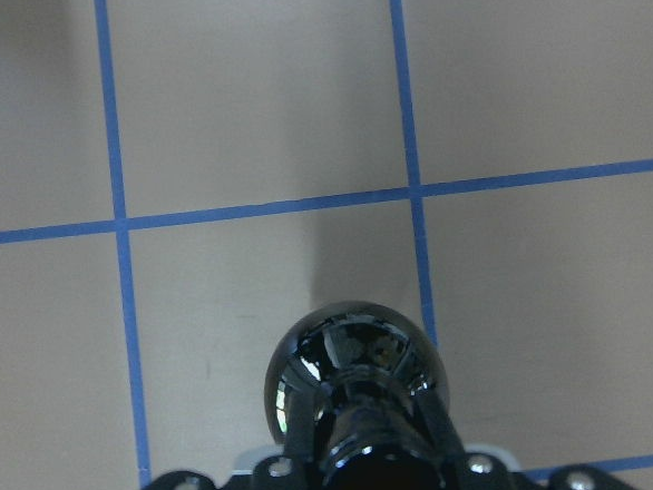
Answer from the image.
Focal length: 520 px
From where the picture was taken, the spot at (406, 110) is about 42 cm away.
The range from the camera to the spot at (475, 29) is 42 cm.
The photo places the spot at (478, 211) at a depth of 42 cm.
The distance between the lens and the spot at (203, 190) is 42 cm.
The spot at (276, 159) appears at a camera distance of 42 cm.
